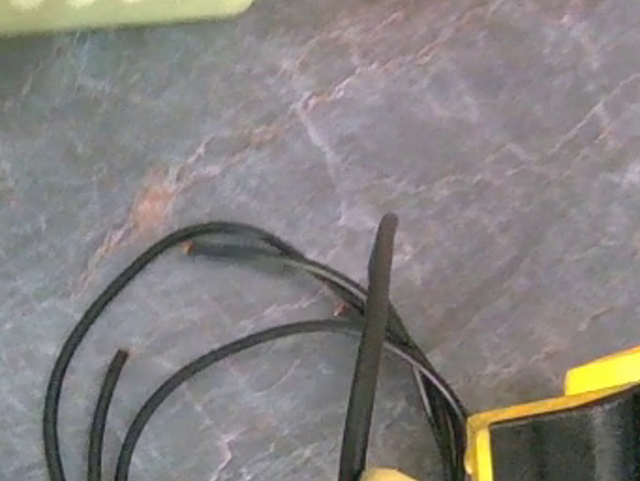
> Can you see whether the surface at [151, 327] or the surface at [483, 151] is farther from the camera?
the surface at [483, 151]
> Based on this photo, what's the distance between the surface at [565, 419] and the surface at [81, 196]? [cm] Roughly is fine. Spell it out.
fourteen centimetres
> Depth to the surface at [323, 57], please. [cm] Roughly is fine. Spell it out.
twenty-six centimetres
